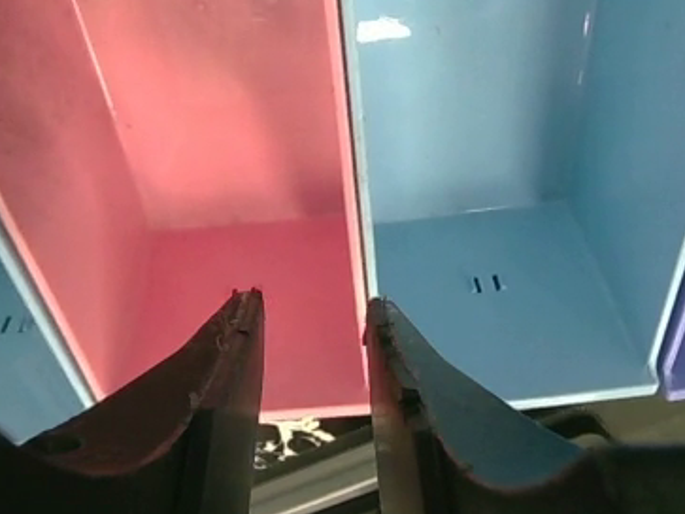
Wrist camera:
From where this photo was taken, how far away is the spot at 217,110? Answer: The spot at 217,110 lies at roughly 216 millimeters from the camera.
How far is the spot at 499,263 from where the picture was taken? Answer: The photo places the spot at 499,263 at a depth of 233 millimeters.
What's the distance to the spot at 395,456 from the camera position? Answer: The photo places the spot at 395,456 at a depth of 95 millimeters.
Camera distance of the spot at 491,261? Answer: From the lens, the spot at 491,261 is about 234 millimeters away.
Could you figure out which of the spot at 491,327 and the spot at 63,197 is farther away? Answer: Given the spot at 491,327 and the spot at 63,197, the farther one from the lens is the spot at 491,327.
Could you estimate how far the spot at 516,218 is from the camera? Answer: From the look of it, the spot at 516,218 is 245 millimeters from the camera.
